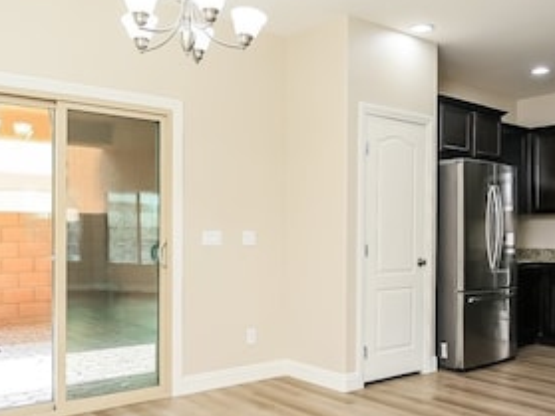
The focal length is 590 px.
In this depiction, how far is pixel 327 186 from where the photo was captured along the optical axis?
15.5 ft

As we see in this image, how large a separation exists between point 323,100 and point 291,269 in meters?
1.41

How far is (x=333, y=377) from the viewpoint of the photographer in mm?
4541

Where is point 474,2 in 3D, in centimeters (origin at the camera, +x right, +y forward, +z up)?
(143, 438, 147)

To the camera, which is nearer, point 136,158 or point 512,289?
point 136,158

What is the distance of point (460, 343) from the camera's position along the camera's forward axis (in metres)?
5.08

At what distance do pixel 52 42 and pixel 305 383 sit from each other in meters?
3.10

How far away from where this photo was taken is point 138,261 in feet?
14.2

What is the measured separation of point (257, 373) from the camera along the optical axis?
479 cm

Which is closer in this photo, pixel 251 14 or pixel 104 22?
pixel 251 14

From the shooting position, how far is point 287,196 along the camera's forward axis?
16.7ft

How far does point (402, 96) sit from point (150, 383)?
307cm

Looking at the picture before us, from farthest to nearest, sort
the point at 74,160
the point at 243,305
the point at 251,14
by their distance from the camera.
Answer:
1. the point at 243,305
2. the point at 74,160
3. the point at 251,14

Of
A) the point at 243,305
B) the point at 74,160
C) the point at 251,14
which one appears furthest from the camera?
the point at 243,305

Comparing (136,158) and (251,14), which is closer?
(251,14)

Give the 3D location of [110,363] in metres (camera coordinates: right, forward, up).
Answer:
(-1.21, 4.23, -1.13)

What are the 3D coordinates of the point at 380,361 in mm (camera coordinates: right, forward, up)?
(841, 4751, -1251)

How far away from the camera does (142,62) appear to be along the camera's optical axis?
4.29 meters

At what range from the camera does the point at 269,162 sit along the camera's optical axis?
5.00m

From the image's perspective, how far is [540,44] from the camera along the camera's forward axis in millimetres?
5317

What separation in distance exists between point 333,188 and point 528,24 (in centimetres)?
203

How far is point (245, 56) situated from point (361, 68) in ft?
3.08

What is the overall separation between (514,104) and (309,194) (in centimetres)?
402
